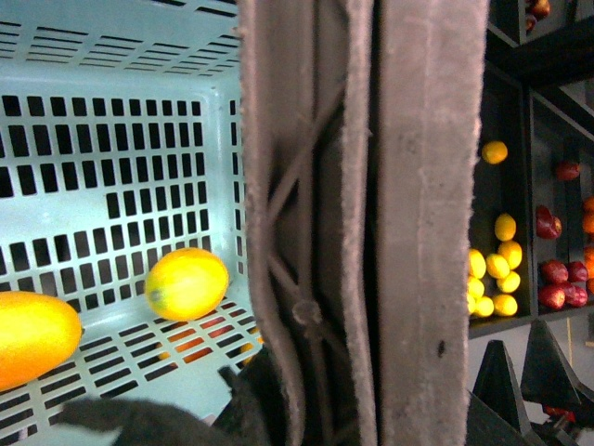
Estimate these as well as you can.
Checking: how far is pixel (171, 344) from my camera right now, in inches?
Close to 11.9 inches.

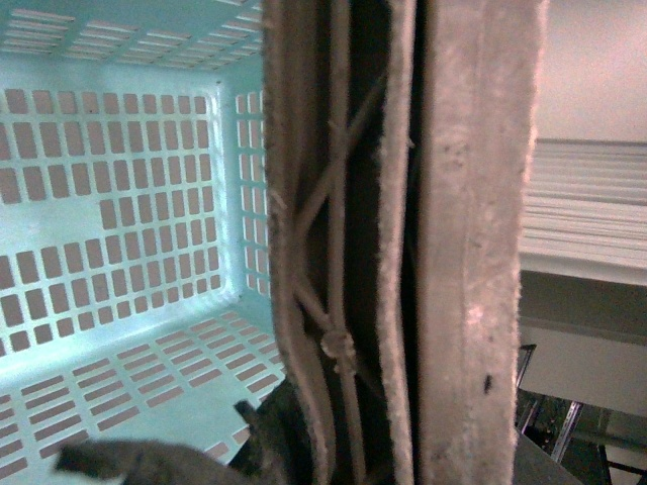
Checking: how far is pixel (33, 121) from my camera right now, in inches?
Close to 9.6 inches.

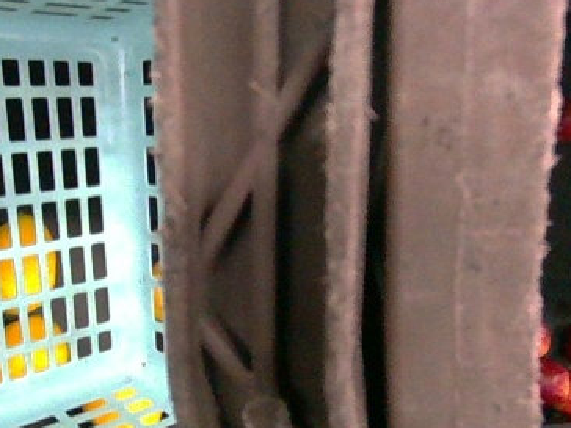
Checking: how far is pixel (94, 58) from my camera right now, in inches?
Close to 13.0 inches.

